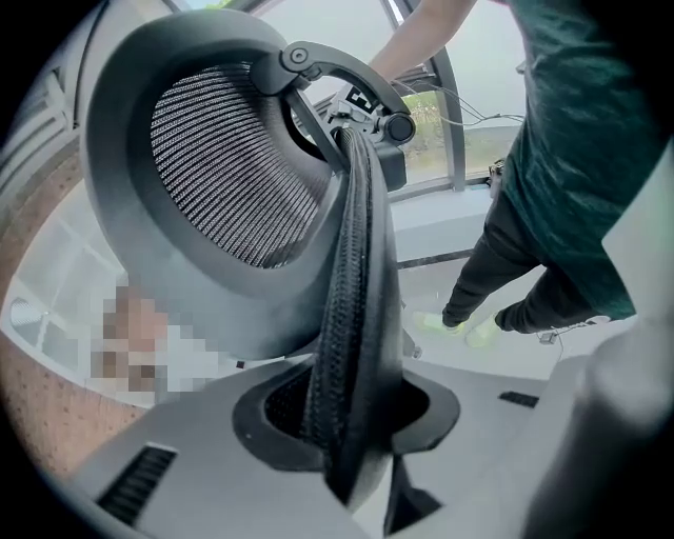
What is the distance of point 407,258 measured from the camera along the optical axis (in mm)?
1075

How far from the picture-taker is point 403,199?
1001 mm

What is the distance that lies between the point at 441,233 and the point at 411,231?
18.9 centimetres

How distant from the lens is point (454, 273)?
95.6 cm

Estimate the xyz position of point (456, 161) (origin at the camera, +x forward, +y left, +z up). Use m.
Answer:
(0.686, -0.679, 0.625)

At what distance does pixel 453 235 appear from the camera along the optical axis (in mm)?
827

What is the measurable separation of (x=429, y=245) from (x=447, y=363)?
2.429 ft

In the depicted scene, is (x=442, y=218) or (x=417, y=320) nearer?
(x=442, y=218)

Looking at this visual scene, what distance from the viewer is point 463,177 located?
74.0 centimetres

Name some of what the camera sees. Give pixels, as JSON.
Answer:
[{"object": "backrest", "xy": [353, 263]}]

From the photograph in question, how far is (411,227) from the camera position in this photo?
0.86 metres

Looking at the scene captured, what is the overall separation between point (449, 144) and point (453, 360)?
1.25 m

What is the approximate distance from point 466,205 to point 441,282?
520 millimetres

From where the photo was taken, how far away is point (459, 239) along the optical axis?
2.747 ft

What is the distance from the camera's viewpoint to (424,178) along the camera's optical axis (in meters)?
0.90

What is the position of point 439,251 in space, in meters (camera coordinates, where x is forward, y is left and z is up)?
(0.951, -0.671, 0.123)
